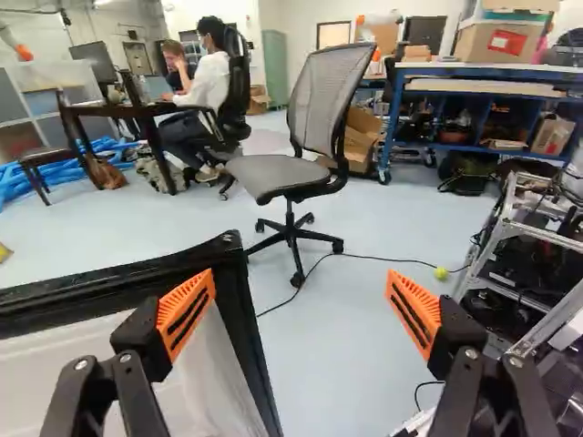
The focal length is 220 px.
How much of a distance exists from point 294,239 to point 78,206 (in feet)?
7.036

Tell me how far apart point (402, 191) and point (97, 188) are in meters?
3.137

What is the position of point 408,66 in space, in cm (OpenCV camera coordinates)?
(88.2, -131.7, 174.8)

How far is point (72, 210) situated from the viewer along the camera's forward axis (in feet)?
6.210

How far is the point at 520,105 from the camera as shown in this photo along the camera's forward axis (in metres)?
1.774

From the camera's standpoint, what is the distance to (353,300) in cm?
108.7

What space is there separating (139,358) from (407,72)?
7.776 feet

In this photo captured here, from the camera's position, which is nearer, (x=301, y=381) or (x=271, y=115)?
(x=301, y=381)

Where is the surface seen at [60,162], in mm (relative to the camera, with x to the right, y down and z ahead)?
(-2660, -726, 2320)

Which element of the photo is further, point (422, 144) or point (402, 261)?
point (422, 144)

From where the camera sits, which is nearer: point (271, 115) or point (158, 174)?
point (158, 174)

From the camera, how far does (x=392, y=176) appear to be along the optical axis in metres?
2.433

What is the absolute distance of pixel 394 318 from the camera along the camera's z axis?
1004mm

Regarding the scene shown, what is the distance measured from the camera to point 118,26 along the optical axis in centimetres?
536.0

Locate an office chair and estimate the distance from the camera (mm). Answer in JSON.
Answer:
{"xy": [289, 172], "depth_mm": 1032}

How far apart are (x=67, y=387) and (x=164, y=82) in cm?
252.3

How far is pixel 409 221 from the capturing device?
1.673 meters

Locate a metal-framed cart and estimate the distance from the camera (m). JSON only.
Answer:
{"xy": [523, 233], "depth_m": 0.655}

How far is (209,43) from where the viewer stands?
1594mm
